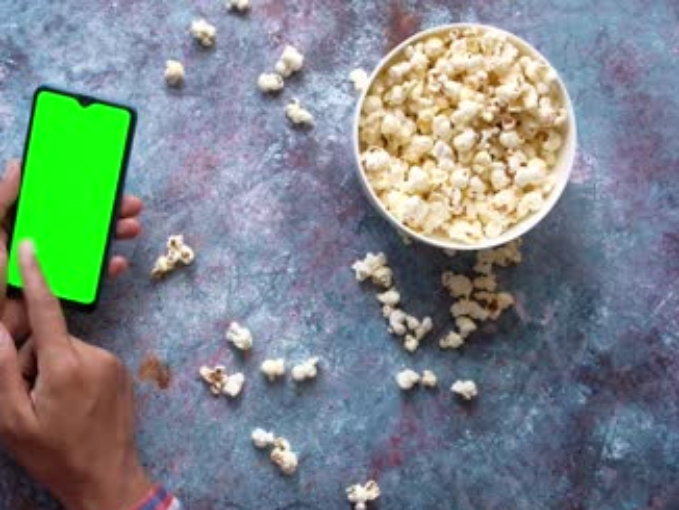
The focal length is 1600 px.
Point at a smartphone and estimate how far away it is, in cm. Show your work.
Location: (71, 190)
Endpoints: (61, 298), (80, 94)
Size in the image = √((80 − 61)² + (298 − 94)²) = 205 px
Actual size ≈ 15.6 cm
Depth = focal length × actual size ÷ size in the image = 1600 × 15.6 ÷ 205 = 121.8 cm
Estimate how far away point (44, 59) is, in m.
1.297
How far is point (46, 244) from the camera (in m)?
1.222
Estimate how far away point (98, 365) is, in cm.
121.3
